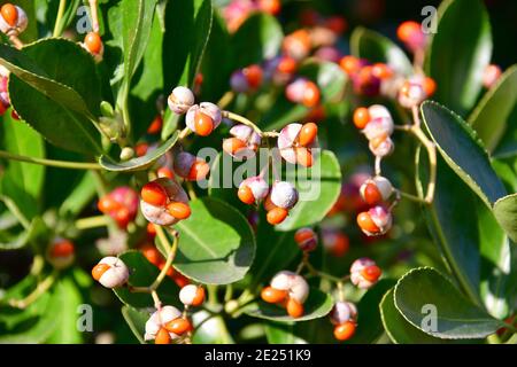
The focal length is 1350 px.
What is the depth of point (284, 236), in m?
0.374
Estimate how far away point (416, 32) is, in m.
0.438
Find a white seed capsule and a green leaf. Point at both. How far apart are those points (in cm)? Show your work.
White seed capsule: at (114, 272), depth ≈ 33.3 cm
Green leaf: at (55, 92), depth ≈ 32.4 cm
Difference in the image plane ≈ 4.6 cm
Depth difference = 33.3 − 32.4 = 0.9 cm
Straight-line distance = √(difference in the image plane² + depth difference²) = √(4.6² + 0.9²) = 4.7 cm
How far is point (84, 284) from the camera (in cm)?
41.3
